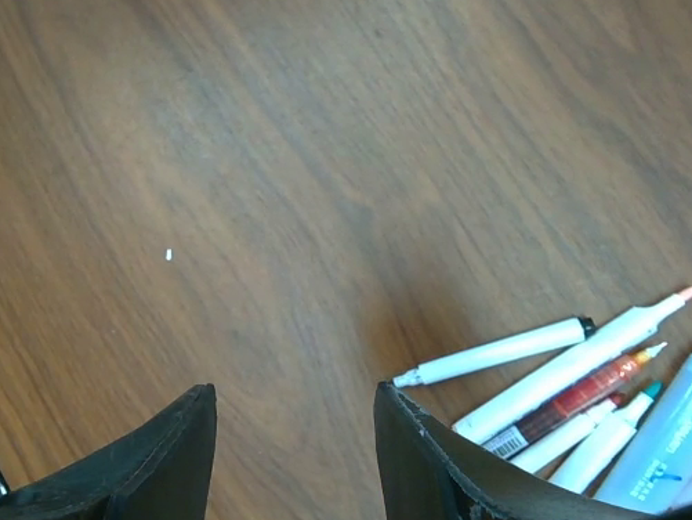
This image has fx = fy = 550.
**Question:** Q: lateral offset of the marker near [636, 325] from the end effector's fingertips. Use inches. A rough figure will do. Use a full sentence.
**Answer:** The arm's lateral step to align the jaws with the marker near [636, 325] is 5 inches to the right.

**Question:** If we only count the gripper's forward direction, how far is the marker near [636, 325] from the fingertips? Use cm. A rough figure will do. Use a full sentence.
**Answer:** The marker near [636, 325] lies ahead of the gripper tips, along the gripper axis, by 5 centimeters.

